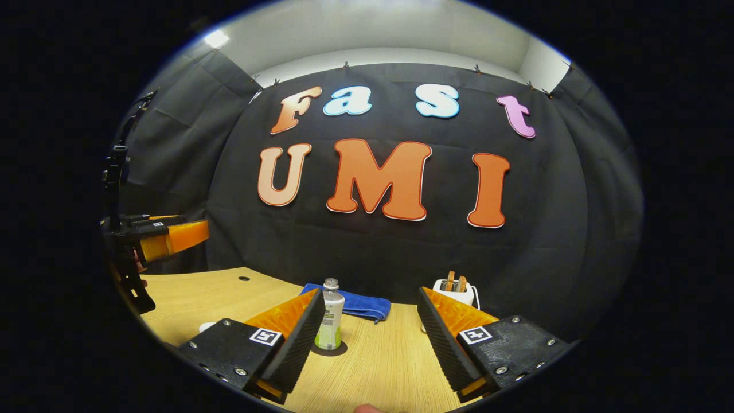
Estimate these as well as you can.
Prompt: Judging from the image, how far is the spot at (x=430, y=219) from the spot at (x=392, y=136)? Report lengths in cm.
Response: 35.2 centimeters.

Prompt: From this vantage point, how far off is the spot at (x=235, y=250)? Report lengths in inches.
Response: 26.3 inches.

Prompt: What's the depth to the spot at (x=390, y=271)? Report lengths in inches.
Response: 22.1 inches.

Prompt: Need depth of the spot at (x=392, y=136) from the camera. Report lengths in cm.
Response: 59.5 centimeters.

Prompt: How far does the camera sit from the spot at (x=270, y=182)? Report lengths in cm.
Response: 66.8 centimeters.

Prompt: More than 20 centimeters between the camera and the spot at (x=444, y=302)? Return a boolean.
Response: False

